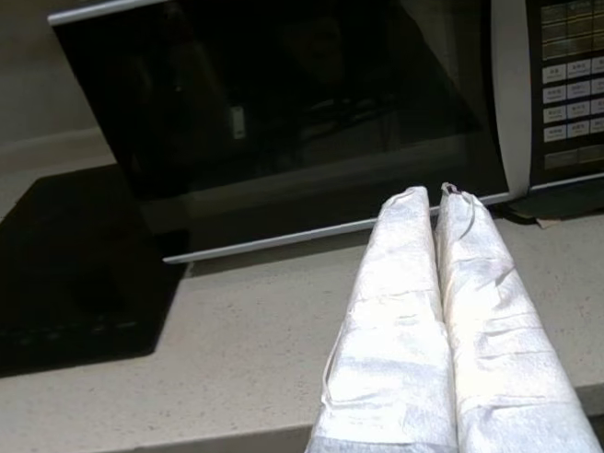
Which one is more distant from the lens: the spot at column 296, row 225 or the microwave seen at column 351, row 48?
the spot at column 296, row 225
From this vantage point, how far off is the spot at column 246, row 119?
55.4 cm
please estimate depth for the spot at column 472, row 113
53.5 cm
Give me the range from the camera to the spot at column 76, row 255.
75.7 cm
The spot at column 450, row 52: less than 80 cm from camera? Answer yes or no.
yes
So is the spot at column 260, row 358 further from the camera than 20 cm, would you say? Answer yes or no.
yes
